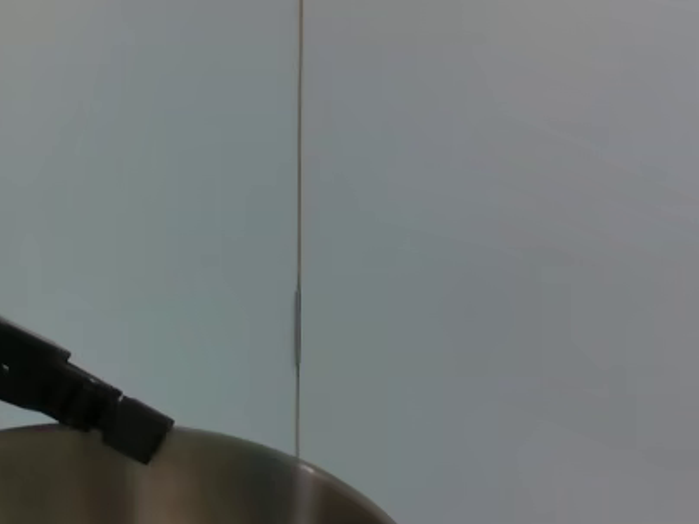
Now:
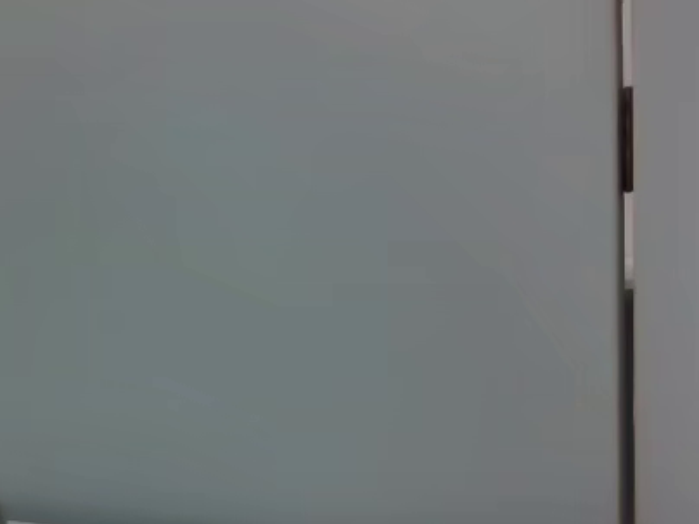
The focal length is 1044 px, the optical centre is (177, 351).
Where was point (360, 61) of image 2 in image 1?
out of view
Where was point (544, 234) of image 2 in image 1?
out of view
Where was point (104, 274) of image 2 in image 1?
[508, 408]
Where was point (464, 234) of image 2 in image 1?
out of view
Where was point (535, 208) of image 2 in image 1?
out of view
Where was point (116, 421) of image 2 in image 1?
out of view
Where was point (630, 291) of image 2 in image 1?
out of view
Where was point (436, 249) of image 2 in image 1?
out of view
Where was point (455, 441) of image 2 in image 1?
out of view
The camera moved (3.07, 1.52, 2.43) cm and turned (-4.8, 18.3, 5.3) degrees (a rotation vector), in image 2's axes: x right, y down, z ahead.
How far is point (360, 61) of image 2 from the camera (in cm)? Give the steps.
In image 1: out of view, so can't triangulate
Estimated depth ~ 47.5 cm
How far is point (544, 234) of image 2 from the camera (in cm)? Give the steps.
In image 1: out of view, so can't triangulate
Estimated depth ~ 45.2 cm
